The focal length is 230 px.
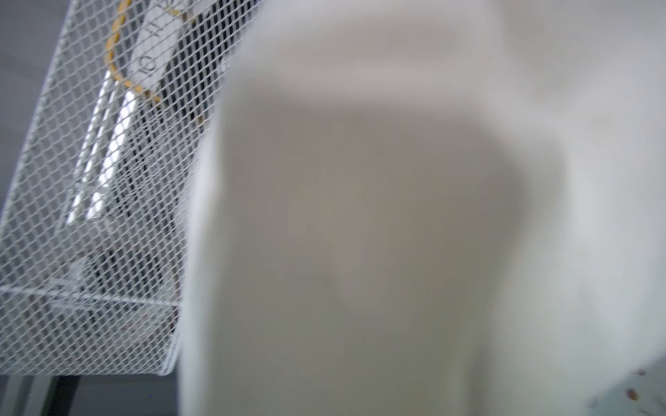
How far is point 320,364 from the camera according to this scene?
7.3 centimetres

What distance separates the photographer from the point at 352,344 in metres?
0.087

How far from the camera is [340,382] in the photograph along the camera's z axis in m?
0.119

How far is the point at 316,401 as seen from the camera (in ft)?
0.197
